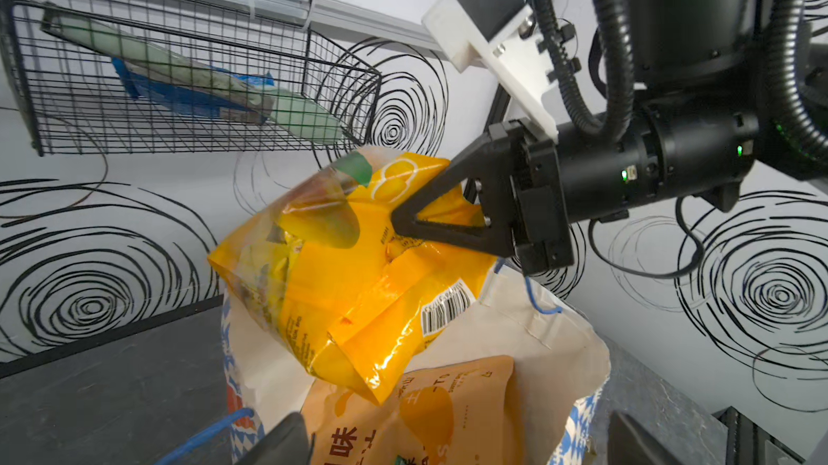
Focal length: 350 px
Query: Is the glossy yellow-orange plastic bag at (356, 292) positioned less than 300 mm from the arm's fingertips?
Result: yes
